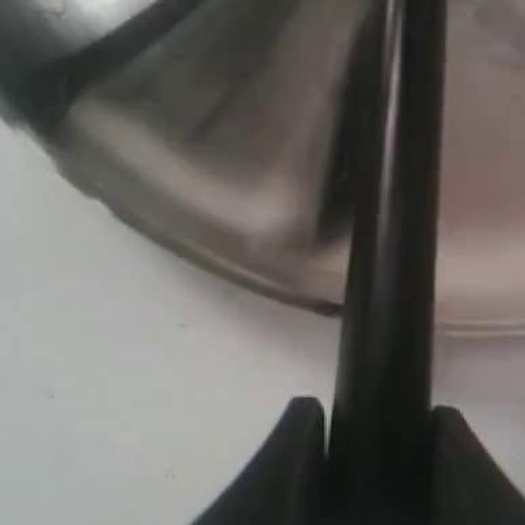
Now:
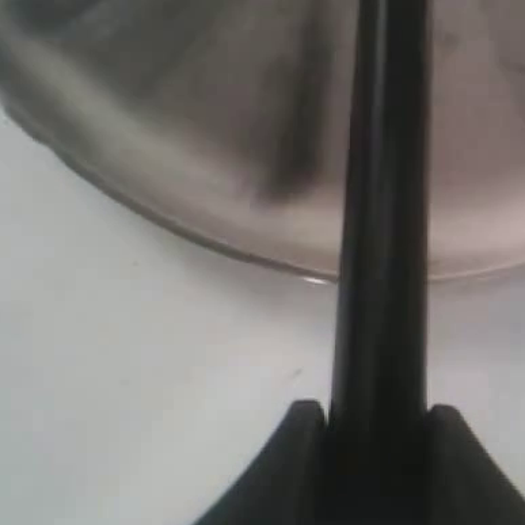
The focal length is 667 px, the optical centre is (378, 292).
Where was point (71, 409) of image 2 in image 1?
[117, 483]
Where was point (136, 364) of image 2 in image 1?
[195, 424]
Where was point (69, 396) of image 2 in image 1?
[115, 467]
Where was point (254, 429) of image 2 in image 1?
hidden
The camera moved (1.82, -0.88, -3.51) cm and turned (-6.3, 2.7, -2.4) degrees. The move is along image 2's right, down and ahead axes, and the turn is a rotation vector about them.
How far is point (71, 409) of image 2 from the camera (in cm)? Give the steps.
Same point in image 1: (117, 483)
Lens distortion: small
With the camera's turn undone = (117, 483) rotated by (6.3, -2.7, 2.4) degrees = (81, 397)
Shift in y = 397 - 409 = -12 px
Pixels from centre = 397 - 292 = 105 px
Depth = (focal length * move down - pixels from centre * move ahead) / shift = (667 * (-0.88) - 105 * (-3.51)) / (-12) = (-586.96 - (-368.55)) / (-12) = -218.41 / (-12) = 18.2 cm
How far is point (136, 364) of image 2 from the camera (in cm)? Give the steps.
Same point in image 1: (195, 424)
Lens distortion: small
With the camera's turn undone = (195, 424) rotated by (6.3, -2.7, 2.4) degrees = (160, 342)
Shift in x = 160 - 136 = 24 px
Pixels from centre = 160 - 378 = -218 px
Depth = (focal length * move right - pixels from centre * move ahead) / shift = (667 * 1.82 - (-218) * (-3.51)) / 24 = (1213.94 - 765.18) / 24 = 448.76 / 24 = 18.7 cm
